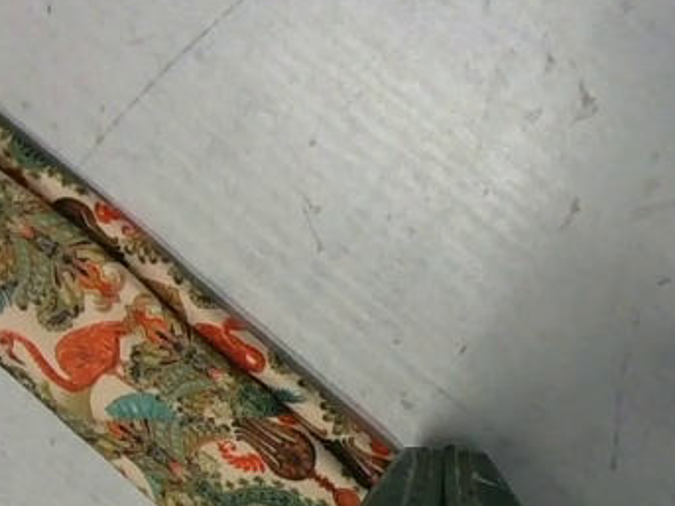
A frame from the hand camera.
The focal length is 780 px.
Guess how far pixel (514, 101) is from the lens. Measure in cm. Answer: Roughly 12.0 centimetres from the viewpoint.
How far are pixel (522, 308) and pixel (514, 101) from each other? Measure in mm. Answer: I'd say 35 millimetres.
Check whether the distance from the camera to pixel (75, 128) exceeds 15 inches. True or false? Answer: false
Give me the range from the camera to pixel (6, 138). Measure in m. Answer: Roughly 0.164 metres.
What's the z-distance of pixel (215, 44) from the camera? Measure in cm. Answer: Depth: 14.0 centimetres.
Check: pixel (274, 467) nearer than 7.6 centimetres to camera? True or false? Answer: false
